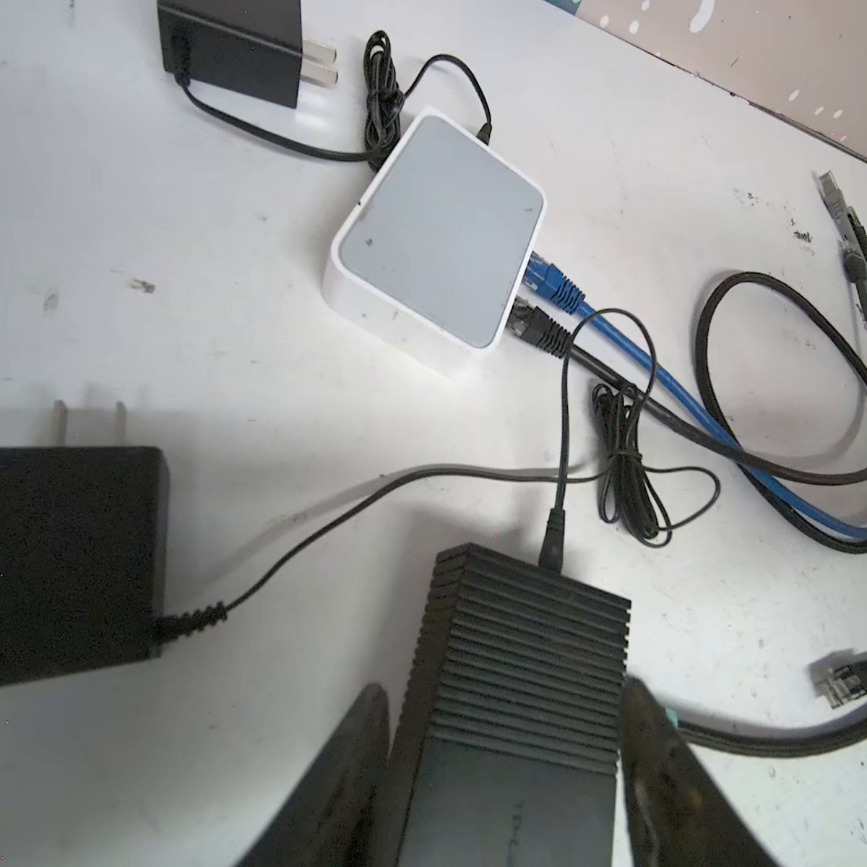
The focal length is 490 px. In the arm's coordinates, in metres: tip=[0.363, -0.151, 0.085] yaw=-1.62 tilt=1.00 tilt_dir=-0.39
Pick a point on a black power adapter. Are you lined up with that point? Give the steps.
Black power adapter: pixel (58, 597)
Spot straight below the gripper: (427, 698)
Offset right in the picture ≈ -0.083 m
Offset up in the picture ≈ 0.020 m
Picture right, in the arm's axes = (cos(yaw), sin(yaw)) = (cos(-1.62), sin(-1.62)) = (-0.049, -0.999)
Picture up, in the arm's axes = (-sin(yaw), cos(yaw)) = (0.999, -0.049)
Move = offset right × picture right + offset up × picture up = -0.083 × (-0.049, -0.999) + 0.020 × (0.999, -0.049) = (0.024, 0.082) m
New position = tip + move = (0.363, -0.151) + (0.024, 0.082) = (0.387, -0.069) m
Distance to move = √(0.024² + 0.082²) = 0.085 m
Lined up (within 0.02 m)? 0.085 ≥ 0.02, so no
